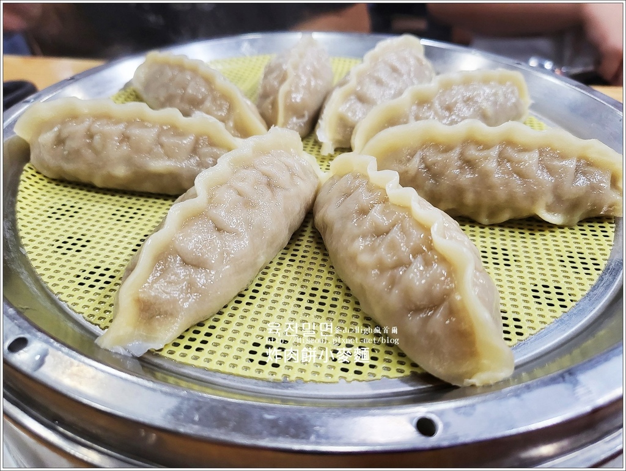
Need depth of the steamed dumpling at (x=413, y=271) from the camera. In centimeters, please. about 17.0 centimeters
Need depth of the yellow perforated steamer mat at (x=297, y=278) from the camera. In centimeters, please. about 19.8 centimeters
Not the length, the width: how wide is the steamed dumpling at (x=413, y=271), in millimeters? about 39 millimeters
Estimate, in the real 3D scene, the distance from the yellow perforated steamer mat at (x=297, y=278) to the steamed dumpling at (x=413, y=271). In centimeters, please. about 4.6 centimeters
